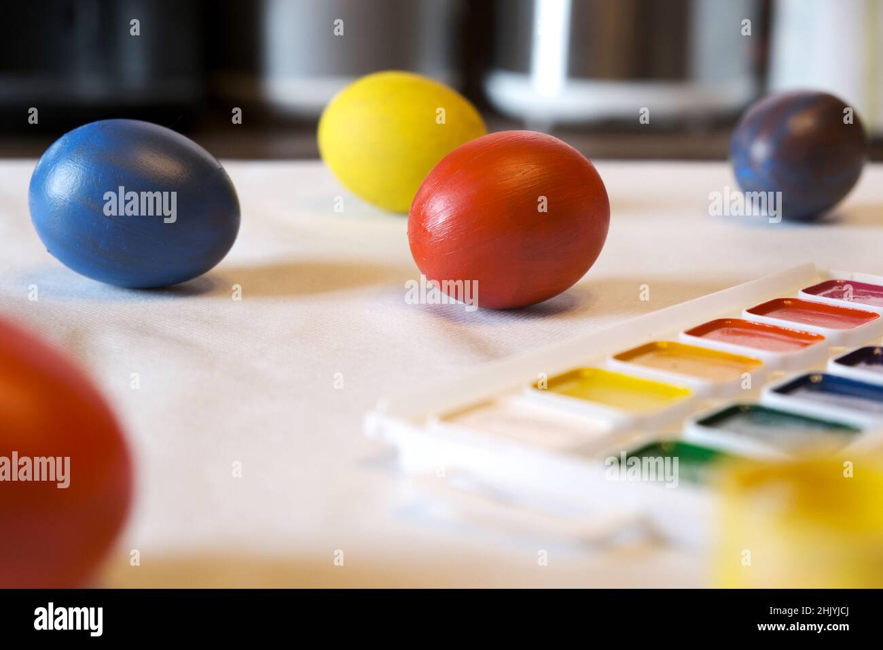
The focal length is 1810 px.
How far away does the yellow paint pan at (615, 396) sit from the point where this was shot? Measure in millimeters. I'd estimate 403 millimeters.
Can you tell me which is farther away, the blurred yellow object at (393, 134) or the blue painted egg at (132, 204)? The blurred yellow object, it's more distant.
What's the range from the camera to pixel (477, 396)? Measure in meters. I'd estimate 0.398 meters.
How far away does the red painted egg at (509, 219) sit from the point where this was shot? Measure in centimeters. The red painted egg at (509, 219) sits about 45.2 centimeters away.
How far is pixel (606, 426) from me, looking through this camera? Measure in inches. Close to 15.0 inches.
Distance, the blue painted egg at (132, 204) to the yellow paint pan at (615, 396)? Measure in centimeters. approx 14.2 centimeters
